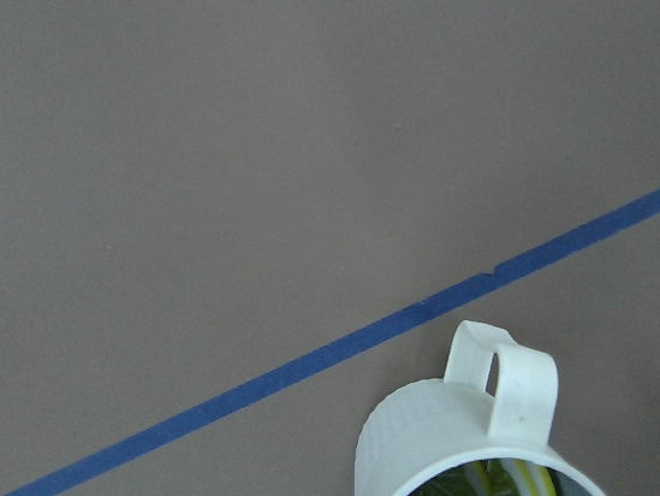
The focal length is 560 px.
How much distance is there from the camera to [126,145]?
0.831 ft

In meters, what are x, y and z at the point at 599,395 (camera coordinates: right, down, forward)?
(0.123, 0.067, 0.254)

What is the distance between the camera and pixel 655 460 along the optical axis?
25.4 cm

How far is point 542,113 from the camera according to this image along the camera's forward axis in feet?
0.82

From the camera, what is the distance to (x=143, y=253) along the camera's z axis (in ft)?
0.84

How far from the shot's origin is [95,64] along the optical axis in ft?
0.83

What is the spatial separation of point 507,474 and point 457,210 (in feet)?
0.36

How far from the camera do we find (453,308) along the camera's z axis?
0.831 feet

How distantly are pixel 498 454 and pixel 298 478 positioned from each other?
0.12 metres

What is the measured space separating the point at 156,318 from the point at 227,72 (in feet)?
0.38

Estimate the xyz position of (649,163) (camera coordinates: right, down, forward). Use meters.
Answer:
(0.144, -0.038, 0.250)

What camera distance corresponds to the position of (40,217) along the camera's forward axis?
255mm

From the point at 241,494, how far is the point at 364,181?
0.505 feet

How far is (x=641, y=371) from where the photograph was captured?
253 mm

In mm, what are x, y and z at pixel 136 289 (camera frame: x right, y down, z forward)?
(-88, 19, 255)

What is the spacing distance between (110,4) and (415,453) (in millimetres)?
228

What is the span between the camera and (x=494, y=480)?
21.5cm

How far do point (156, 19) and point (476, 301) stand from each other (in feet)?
0.63
